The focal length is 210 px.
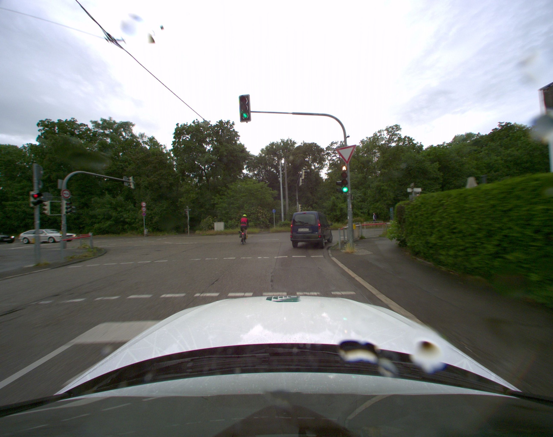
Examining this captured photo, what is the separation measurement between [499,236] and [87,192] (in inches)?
1771

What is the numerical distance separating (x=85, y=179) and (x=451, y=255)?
44.3 metres

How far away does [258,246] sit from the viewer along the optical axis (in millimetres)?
11213

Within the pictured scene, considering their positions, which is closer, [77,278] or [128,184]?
[77,278]

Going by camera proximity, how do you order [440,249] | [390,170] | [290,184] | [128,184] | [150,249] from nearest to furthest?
[440,249]
[150,249]
[128,184]
[390,170]
[290,184]

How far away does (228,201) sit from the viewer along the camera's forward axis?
30.9 meters

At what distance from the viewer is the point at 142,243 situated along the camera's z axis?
51.7 ft

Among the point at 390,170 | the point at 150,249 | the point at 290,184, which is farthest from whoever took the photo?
the point at 290,184

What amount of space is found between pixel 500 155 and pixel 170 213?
55.2m

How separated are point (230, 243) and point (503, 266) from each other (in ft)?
38.6

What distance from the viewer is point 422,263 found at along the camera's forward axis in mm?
5828

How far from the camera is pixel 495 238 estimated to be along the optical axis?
3698 millimetres

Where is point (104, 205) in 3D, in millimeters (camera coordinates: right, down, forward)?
(-25150, -1629, 29638)

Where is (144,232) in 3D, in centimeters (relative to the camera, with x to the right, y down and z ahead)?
(-1708, 187, 2609)

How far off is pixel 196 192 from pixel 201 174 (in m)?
4.43

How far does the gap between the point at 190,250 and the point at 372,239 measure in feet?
31.9

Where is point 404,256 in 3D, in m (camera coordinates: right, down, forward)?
(4.04, 1.26, 6.75)

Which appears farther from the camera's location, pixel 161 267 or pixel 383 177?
pixel 383 177

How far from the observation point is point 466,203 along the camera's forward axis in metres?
4.25

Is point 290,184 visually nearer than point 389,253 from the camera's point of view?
No

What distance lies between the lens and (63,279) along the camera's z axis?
20.1 feet

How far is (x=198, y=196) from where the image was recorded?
3144 centimetres

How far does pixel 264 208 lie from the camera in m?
31.6
